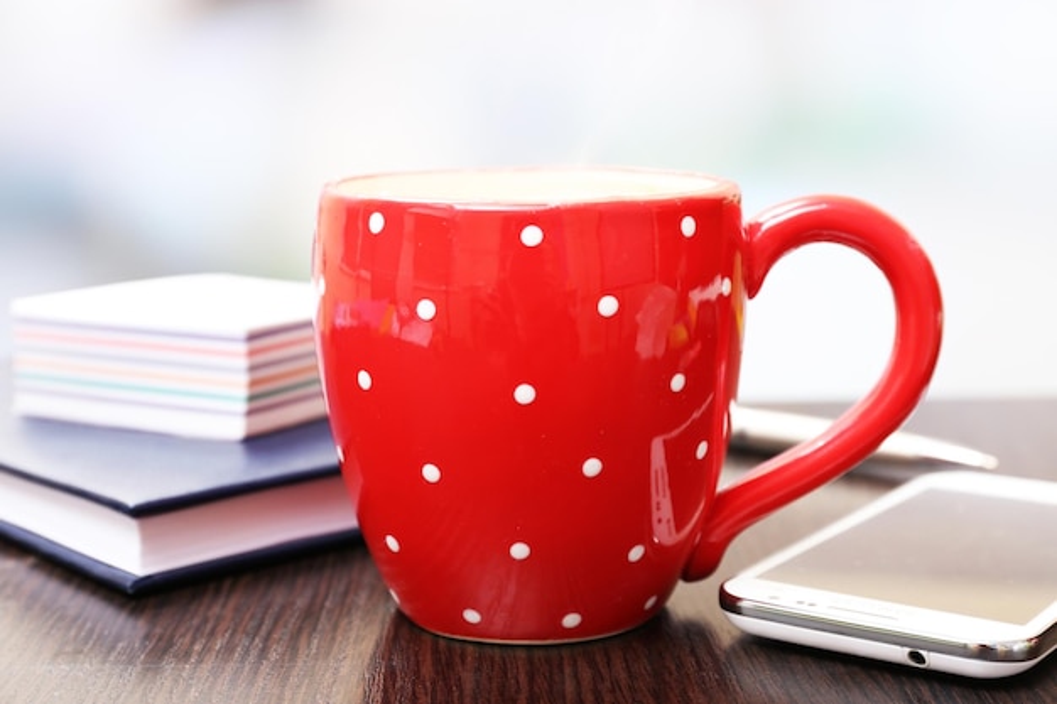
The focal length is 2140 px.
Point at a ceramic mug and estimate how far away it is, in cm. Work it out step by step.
Location: (571, 382)
Endpoints: (338, 433), (941, 306)
Span in pixels = √((941 − 338)² + (433 − 306)²) = 616 px
Real span ≈ 12.6 cm
Depth = focal length × real span / span in pixels = 2140 × 12.6 / 616 = 43.8 cm
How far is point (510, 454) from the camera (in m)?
0.432
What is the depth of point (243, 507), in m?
0.502
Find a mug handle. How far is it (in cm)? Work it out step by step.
Location: (872, 406)
Endpoints: (703, 578), (885, 216)
Span in pixels = √((885 − 703)² + (578 − 216)²) = 405 px
Real span ≈ 8.7 cm
Depth = focal length × real span / span in pixels = 2140 × 8.7 / 405 = 46.0 cm
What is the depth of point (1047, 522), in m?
0.512
